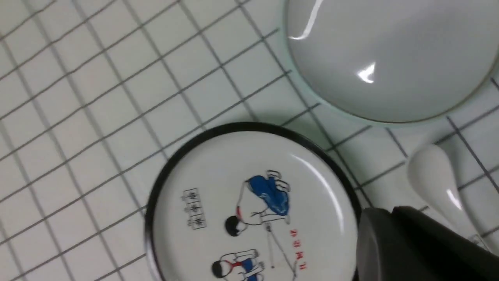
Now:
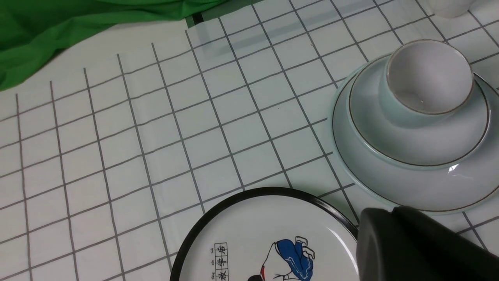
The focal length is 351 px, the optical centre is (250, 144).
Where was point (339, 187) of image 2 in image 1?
[306, 108]
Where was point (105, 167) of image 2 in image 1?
[50, 125]
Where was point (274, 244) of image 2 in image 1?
[246, 182]
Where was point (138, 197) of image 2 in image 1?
[94, 153]
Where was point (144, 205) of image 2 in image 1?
[102, 160]
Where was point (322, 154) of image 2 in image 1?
[282, 73]
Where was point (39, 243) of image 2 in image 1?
[8, 214]
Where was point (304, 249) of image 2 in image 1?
[277, 183]
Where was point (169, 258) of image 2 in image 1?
[141, 211]
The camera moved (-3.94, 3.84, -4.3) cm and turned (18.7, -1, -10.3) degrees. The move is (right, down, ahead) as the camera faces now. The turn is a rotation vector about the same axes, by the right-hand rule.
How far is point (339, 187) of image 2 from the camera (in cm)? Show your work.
In image 1: (306, 108)
Lens distortion: small
Without the rotation = (306, 108) rotated by (-18.7, 1, 10.3) degrees = (309, 235)
Disparity in y = 235 - 187 = 48 px
Pixels from centre = 235 - 144 = 91 px
Depth = (focal length * move down - pixels from centre * move ahead) / disparity = (351 * 3.84 - 91 * (-4.3)) / 48 = (1347.84 - (-391.3)) / 48 = 1739.14 / 48 = 36.2 cm
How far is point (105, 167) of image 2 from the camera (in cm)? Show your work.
In image 1: (50, 125)
Lens distortion: small
Without the rotation = (50, 125) rotated by (-18.7, 1, 10.3) degrees = (51, 205)
Disparity in x = 51 - 105 = -54 px
Pixels from centre = 51 - 250 = -199 px
Depth = (focal length * move right - pixels from centre * move ahead) / disparity = (351 * (-3.94) - (-199) * (-4.3)) / (-54) = (-1382.94 - 855.7) / (-54) = -2238.64 / (-54) = 41.5 cm
